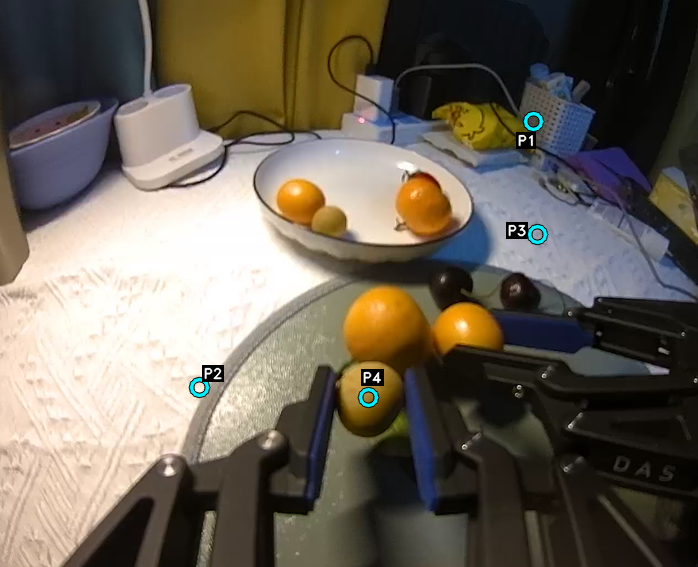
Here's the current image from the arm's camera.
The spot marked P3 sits 29 cm from the camera.
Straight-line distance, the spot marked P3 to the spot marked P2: 31 cm.
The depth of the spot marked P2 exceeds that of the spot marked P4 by 4 cm.
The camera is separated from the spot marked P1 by 44 cm.
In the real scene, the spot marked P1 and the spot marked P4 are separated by 54 cm, point to point.
